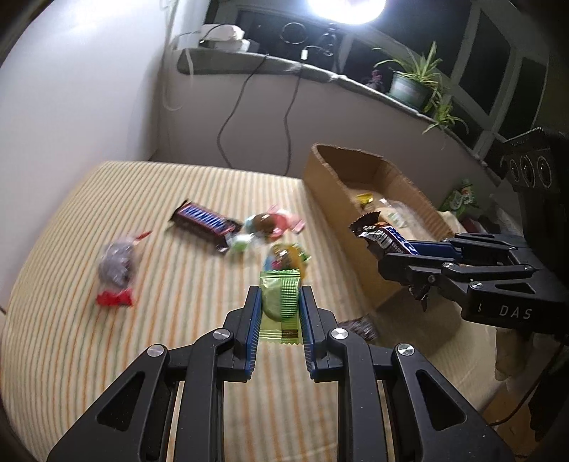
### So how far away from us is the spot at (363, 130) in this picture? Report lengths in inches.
23.1 in.

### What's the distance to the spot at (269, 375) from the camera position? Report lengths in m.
0.143 m.

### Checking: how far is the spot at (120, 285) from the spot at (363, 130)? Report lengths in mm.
695 mm.

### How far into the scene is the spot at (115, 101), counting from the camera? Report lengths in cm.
27.6 cm.

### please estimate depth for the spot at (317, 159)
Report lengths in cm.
29.6 cm.

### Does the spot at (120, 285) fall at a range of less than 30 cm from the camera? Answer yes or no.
Yes.

